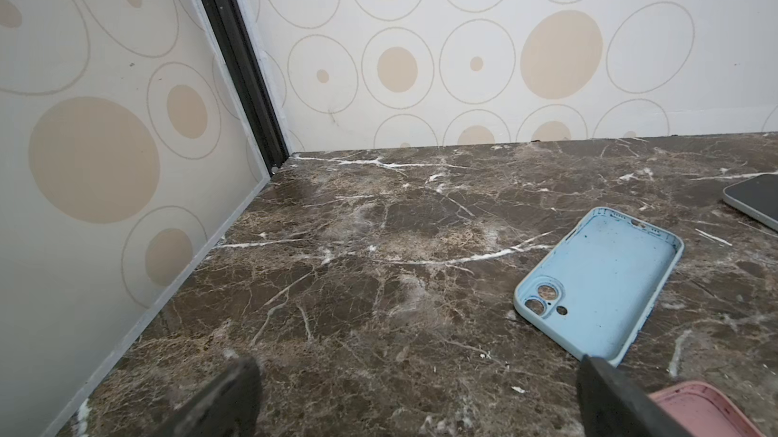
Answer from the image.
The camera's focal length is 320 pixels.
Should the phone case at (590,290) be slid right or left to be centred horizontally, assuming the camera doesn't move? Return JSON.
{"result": "left"}
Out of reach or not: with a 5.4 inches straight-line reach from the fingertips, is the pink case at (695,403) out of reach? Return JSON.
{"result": true}
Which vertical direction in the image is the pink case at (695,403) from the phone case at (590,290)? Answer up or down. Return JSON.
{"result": "down"}
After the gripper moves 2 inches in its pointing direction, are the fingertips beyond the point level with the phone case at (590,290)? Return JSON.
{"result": false}
